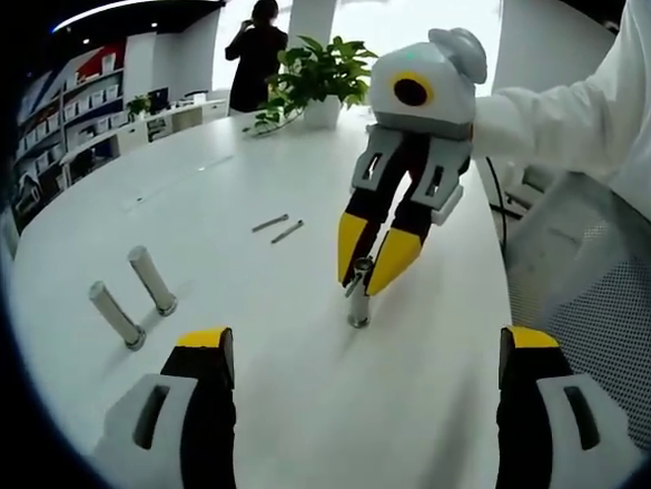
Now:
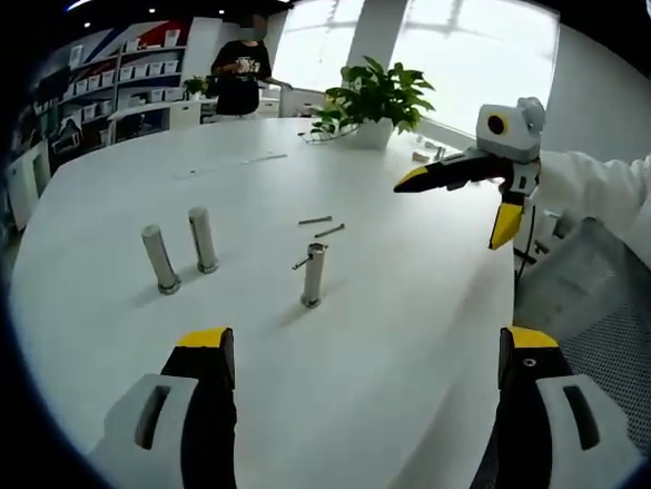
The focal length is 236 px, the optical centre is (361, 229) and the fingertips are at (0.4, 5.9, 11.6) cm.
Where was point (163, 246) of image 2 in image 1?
[115, 302]
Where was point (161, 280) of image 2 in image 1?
[126, 337]
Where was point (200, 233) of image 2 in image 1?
[146, 275]
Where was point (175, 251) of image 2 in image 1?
[129, 302]
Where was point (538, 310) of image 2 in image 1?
[531, 273]
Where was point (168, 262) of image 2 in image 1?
[125, 316]
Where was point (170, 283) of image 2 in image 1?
[135, 337]
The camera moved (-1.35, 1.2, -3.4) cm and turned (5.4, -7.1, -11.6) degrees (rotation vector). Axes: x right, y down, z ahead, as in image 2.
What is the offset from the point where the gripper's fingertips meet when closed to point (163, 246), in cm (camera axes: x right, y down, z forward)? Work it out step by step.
Match in image 1: (115, 302)
Lens distortion: too large to triangulate
Depth ≈ 15.1 cm
Right of the camera ≈ -17.2 cm
Down from the camera ≈ 1.5 cm
Offset = (right, down, depth) - fingertips = (-17.2, 1.5, 15.1) - (0.4, 5.9, 11.6) = (-17.6, -4.4, 3.5) cm
Between the fingers? no
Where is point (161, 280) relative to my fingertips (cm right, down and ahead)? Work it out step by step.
Match in image 1: (126, 337)
Lens distortion: too large to triangulate
Depth ≈ 15.4 cm
Right of the camera ≈ -18.3 cm
Down from the camera ≈ 4.6 cm
Offset = (right, down, depth) - fingertips = (-18.3, 4.6, 15.4) - (0.4, 5.9, 11.6) = (-18.7, -1.3, 3.8) cm
Between the fingers? no
